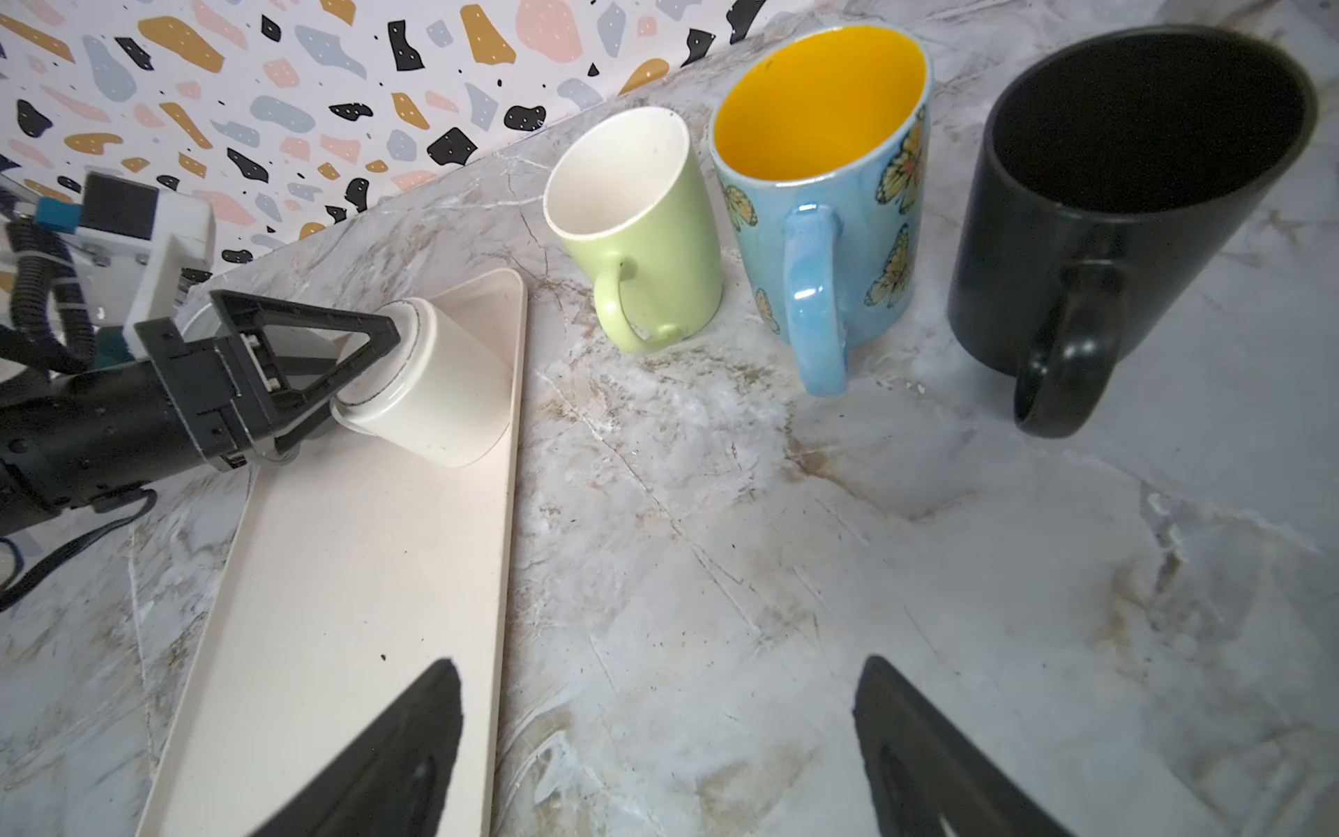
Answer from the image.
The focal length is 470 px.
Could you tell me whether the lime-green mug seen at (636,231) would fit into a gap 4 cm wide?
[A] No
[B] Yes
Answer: [A] No
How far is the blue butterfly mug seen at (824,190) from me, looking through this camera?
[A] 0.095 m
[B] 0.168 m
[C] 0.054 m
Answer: [B] 0.168 m
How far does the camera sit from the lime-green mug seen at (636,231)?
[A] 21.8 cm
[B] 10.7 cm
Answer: [A] 21.8 cm
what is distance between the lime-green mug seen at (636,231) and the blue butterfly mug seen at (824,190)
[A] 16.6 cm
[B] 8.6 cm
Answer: [B] 8.6 cm
